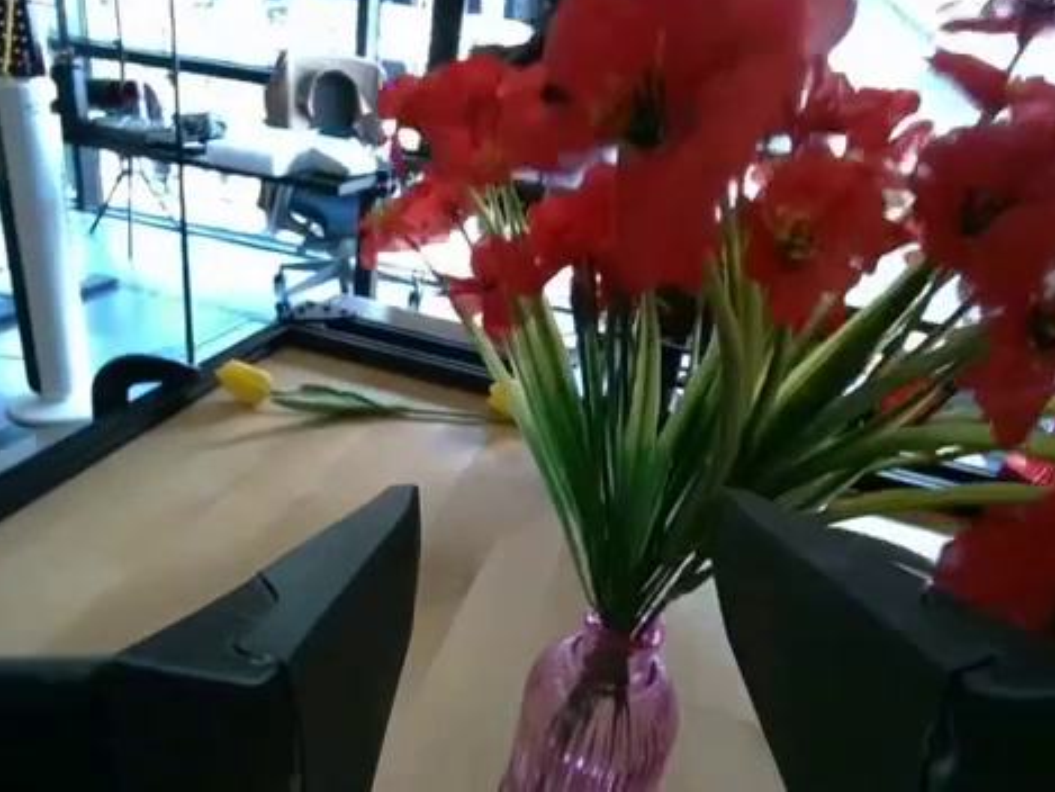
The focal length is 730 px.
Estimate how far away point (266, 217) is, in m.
3.441
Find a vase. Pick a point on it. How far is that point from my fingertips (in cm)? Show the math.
Where the fingertips would meet: at (561, 524), depth ≈ 11.0 cm
Vase: at (599, 723), depth ≈ 26.7 cm
Forward = object depth - fingertip depth = 26.7 - 11.0 = 15.7 cm
Right of the fingertips ≈ 2.9 cm
Down from the fingertips ≈ 10.1 cm
Straight-line distance = sqrt(forward^2 + right^2 + down^2) = sqrt(15.7^2 + 2.9^2 + 10.1^2) = 18.9 cm
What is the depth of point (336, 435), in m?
0.621
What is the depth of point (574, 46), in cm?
16.0
